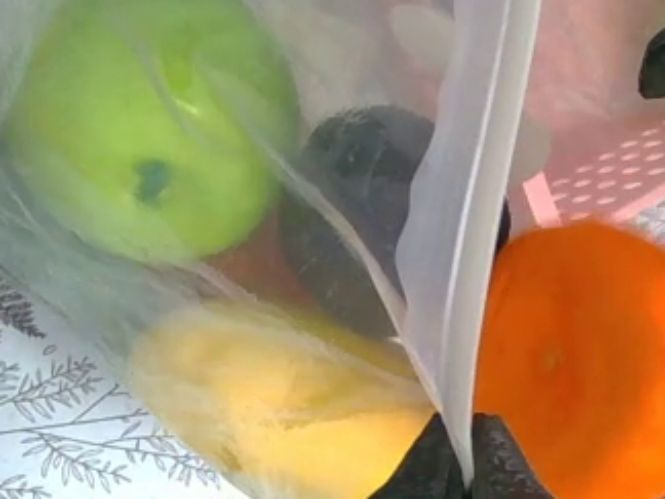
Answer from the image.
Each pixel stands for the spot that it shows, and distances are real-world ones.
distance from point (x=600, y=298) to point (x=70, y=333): 21.0 cm
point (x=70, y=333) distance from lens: 34.3 cm
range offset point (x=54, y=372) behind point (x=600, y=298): 13.4 cm
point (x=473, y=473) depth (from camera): 11.2 cm
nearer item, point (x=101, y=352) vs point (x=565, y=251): Point (x=565, y=251)
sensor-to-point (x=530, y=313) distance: 21.8 cm
